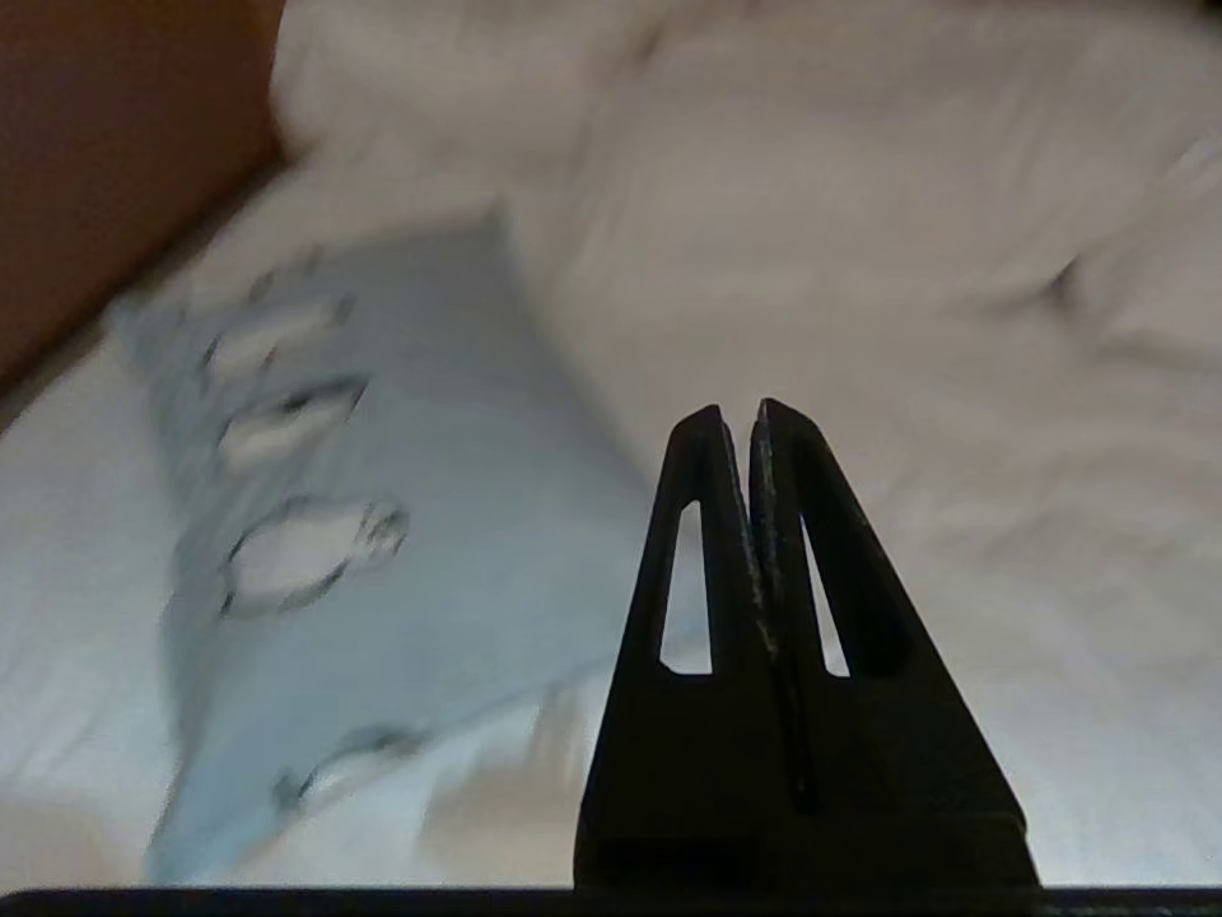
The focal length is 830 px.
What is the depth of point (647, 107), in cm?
103.6
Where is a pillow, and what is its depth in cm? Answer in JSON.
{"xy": [415, 494], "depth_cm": 51.6}
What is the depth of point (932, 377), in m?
0.891
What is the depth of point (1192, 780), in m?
0.565
